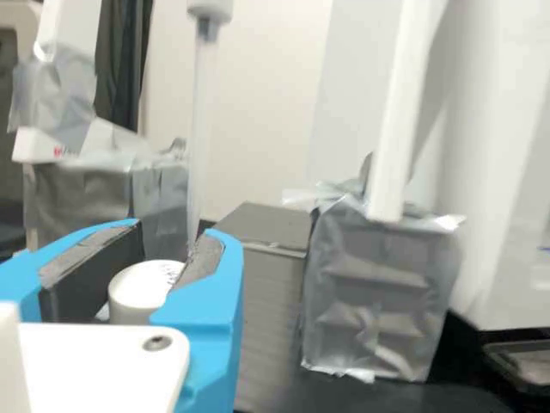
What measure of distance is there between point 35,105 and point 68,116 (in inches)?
0.95

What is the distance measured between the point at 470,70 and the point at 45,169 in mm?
331

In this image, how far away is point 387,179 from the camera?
23.5 cm

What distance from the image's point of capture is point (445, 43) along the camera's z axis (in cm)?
29.8

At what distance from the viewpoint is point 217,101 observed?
3.864ft

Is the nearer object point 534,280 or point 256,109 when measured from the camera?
point 534,280

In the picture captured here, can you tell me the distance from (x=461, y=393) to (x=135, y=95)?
1.19m

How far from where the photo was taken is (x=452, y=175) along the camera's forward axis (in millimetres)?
287

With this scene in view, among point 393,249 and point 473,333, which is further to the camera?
point 473,333

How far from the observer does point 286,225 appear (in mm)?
620

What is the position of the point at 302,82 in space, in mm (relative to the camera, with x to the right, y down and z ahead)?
(72, -367, 1107)

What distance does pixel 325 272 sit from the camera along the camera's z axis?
9.77 inches

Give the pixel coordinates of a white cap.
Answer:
(137, 290)

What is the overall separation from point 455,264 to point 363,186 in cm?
8.8

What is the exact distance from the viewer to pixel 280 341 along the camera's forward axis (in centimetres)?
29.0

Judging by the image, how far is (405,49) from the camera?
226 mm

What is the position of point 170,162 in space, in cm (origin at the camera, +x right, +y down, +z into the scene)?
(-10.0, -4.1, 34.7)

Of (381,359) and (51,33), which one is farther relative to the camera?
(51,33)
